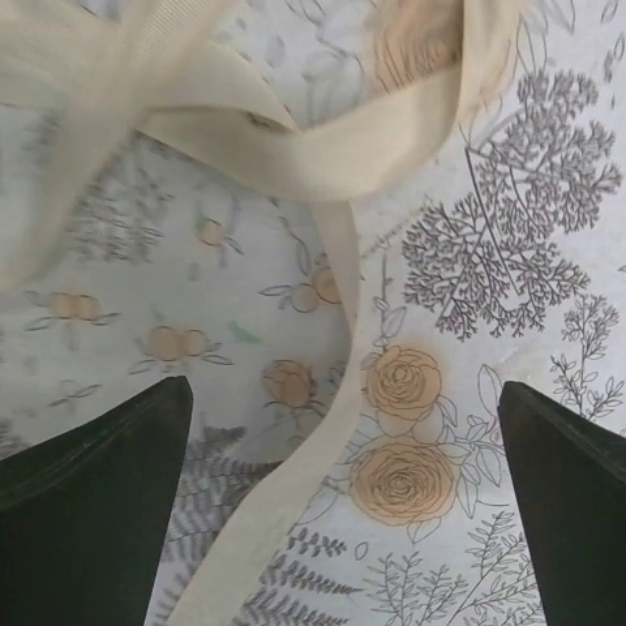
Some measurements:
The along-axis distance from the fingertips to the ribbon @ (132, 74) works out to 79 mm.
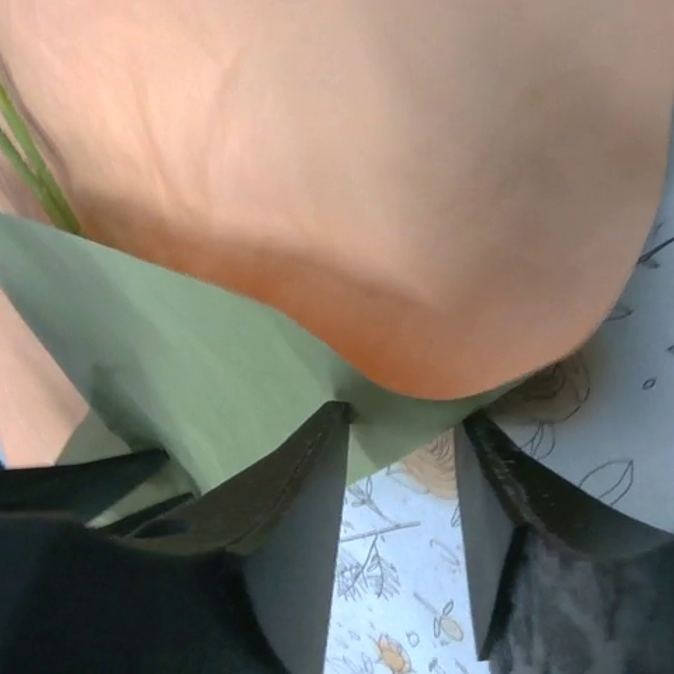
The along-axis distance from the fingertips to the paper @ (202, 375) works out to 38 mm.
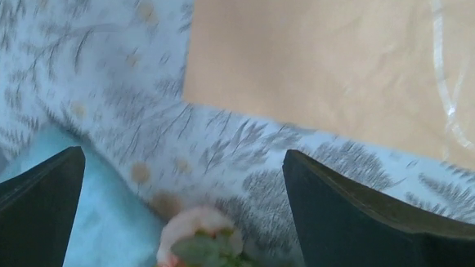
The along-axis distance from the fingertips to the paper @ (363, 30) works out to 96 mm.
